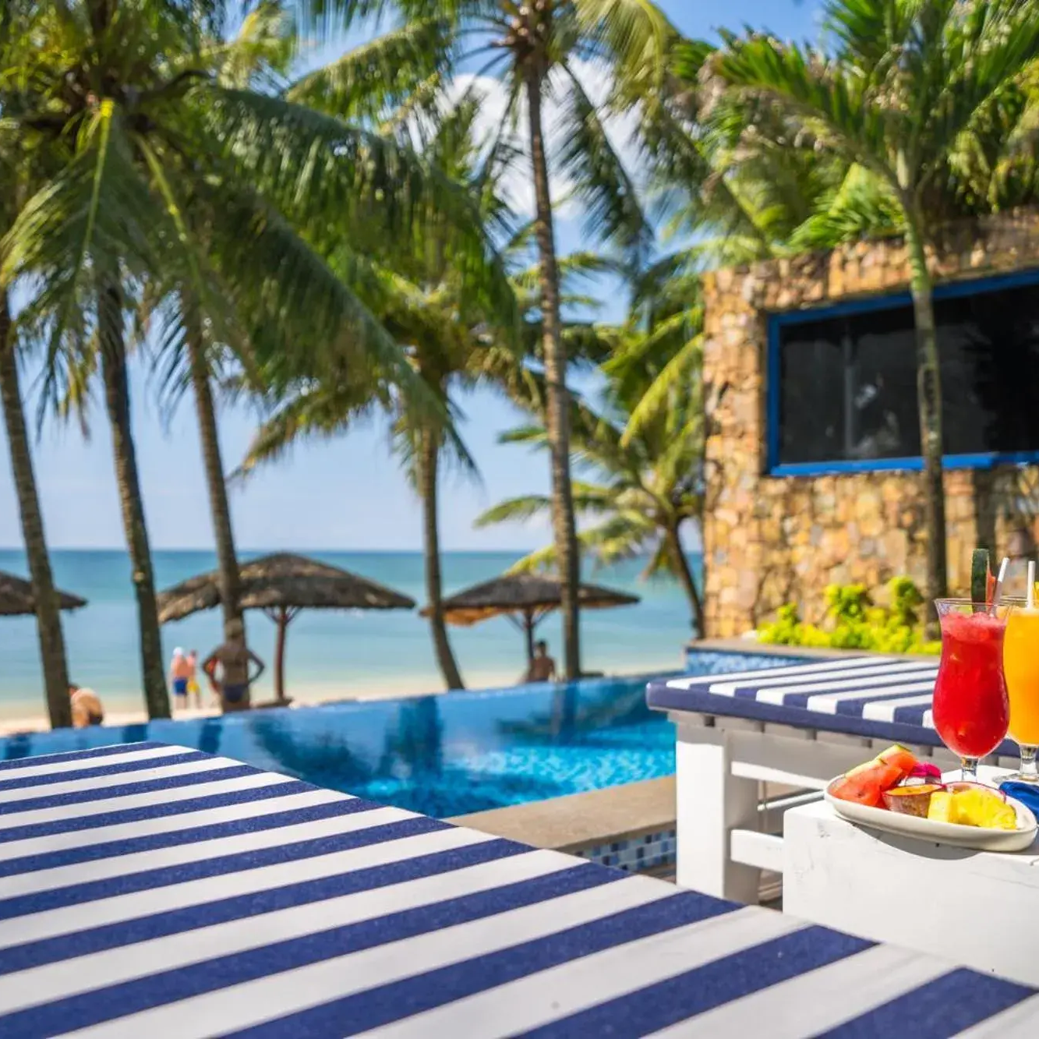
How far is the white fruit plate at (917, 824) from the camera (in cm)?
165.1
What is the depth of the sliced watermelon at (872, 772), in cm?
179.3
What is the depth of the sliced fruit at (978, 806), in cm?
166.9
